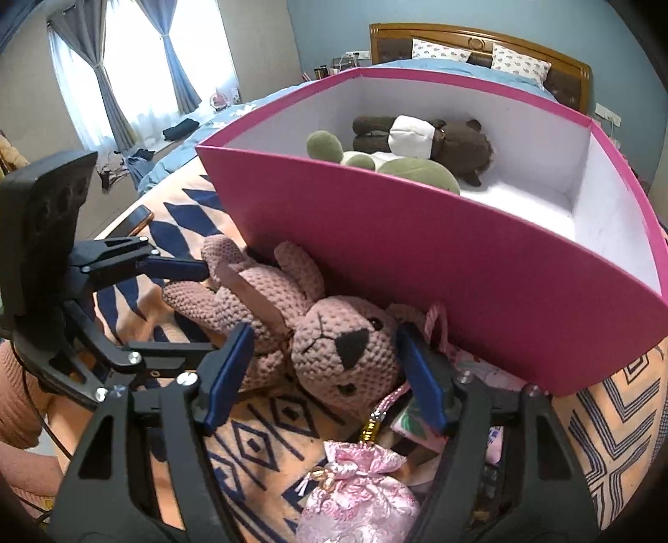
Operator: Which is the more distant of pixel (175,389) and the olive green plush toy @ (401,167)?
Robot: the olive green plush toy @ (401,167)
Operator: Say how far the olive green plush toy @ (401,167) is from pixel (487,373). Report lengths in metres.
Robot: 0.137 metres
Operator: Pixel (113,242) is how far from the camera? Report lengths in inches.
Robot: 6.4 inches
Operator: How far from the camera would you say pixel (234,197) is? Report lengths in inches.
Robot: 6.7 inches
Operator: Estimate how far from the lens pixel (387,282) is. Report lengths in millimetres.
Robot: 124 millimetres
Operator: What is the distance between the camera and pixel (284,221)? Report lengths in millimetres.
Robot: 148 millimetres
